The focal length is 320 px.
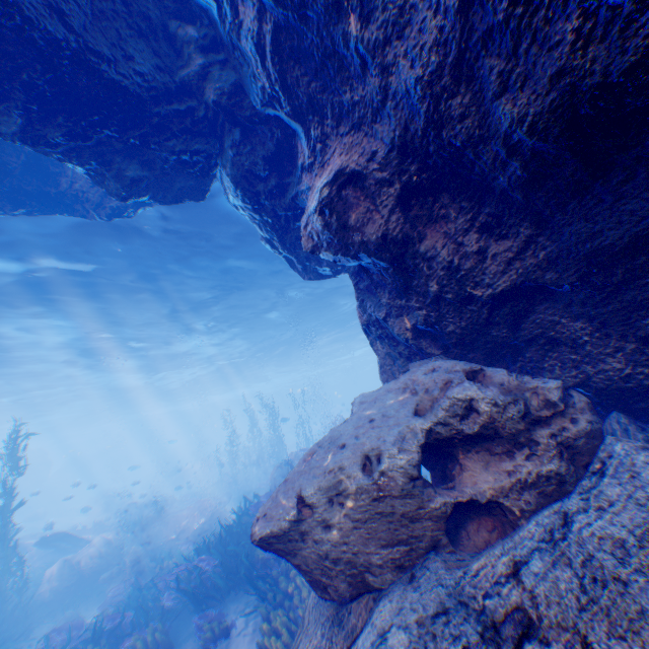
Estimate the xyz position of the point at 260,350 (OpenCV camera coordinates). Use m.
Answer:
(-6.65, 2.67, 33.50)

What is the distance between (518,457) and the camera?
341 cm

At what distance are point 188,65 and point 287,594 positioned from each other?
448 inches

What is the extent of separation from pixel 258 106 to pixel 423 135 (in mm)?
2880

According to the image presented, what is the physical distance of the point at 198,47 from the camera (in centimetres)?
462

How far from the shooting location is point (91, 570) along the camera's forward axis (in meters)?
15.3

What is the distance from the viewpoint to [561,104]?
2.16 metres

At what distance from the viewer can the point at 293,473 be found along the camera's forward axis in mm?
4527

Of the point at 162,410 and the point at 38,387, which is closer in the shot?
the point at 38,387

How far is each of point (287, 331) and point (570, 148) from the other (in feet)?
88.8

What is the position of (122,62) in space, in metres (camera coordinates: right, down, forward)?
(-2.67, -3.46, 4.29)

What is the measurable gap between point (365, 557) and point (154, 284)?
15175 mm

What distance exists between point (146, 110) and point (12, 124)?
1.77 meters

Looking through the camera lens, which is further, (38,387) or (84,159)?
(38,387)

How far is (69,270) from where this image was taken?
12.7 meters

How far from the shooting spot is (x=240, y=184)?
5809 mm

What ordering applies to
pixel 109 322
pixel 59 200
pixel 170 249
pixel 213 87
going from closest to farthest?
pixel 213 87, pixel 59 200, pixel 170 249, pixel 109 322

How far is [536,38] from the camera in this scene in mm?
2088

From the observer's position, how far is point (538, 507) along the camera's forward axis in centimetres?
320

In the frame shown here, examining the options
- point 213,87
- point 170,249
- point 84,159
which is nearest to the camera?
point 213,87

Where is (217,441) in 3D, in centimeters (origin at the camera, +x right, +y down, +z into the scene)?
(-2182, 2389, 6619)

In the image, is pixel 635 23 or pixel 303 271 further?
pixel 303 271

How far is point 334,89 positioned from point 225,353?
96.9ft
